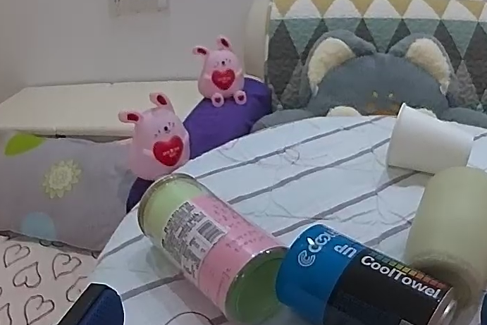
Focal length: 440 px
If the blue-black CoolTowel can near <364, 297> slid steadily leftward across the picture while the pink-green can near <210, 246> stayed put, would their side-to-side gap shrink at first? Yes.
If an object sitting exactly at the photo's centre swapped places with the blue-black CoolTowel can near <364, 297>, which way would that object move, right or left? Right.
